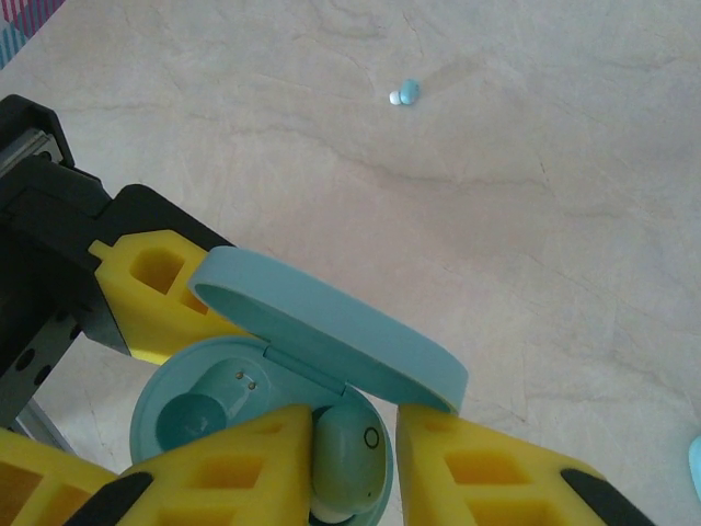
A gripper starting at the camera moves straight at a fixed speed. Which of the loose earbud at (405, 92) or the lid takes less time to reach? The lid
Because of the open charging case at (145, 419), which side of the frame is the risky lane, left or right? Left
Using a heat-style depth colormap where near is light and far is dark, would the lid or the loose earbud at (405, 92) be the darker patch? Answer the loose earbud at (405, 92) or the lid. The loose earbud
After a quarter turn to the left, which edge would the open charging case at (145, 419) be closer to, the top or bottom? Bottom
